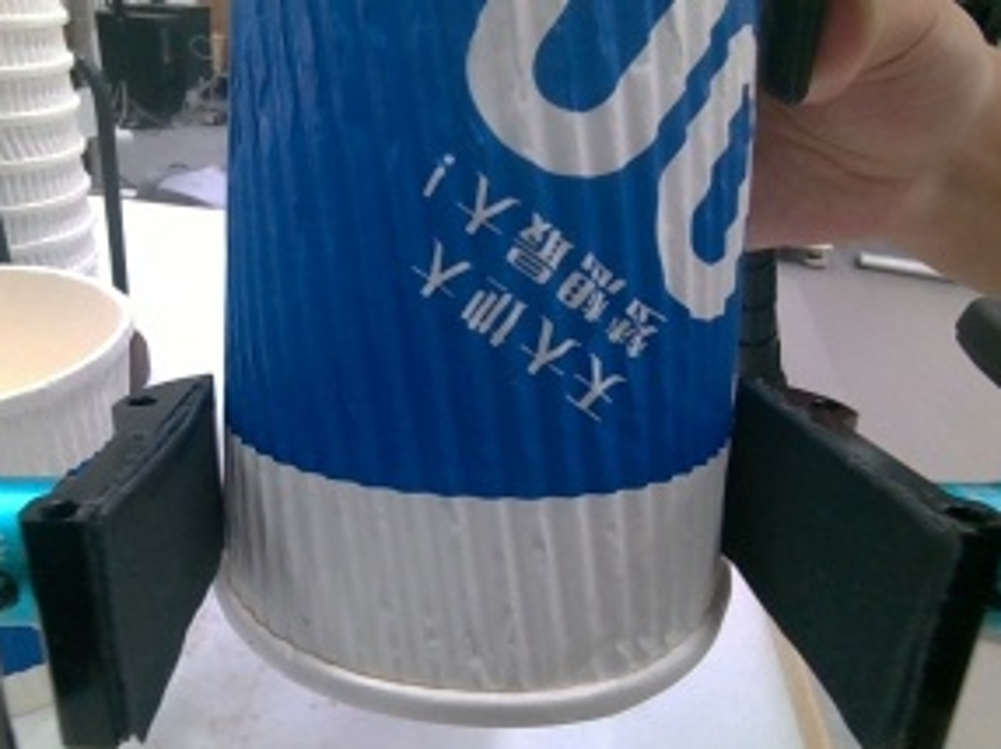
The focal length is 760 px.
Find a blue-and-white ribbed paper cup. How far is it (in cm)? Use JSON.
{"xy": [488, 201], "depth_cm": 7.1}
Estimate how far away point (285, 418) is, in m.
0.083
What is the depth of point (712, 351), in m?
0.082
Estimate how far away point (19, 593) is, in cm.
7.5
